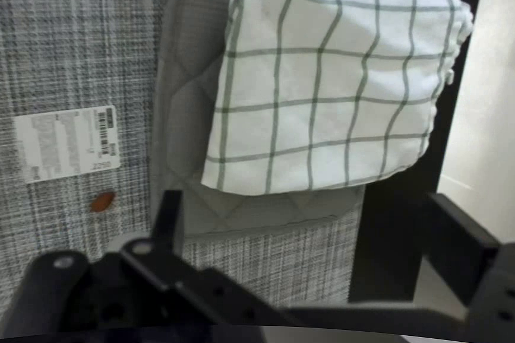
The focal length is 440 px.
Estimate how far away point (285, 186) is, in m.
0.312
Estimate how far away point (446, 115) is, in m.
0.417
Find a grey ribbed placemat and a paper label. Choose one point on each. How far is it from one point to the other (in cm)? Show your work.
Grey ribbed placemat: pixel (41, 49), depth ≈ 24.7 cm
Paper label: pixel (67, 143), depth ≈ 27.2 cm
Offset across the image ≈ 5.3 cm
Depth offset = 27.2 - 24.7 = 2.5 cm
Straight-line distance = √(offset across the image² + depth offset²) = √(5.3² + 2.5²) = 5.9 cm
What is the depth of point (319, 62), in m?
0.293
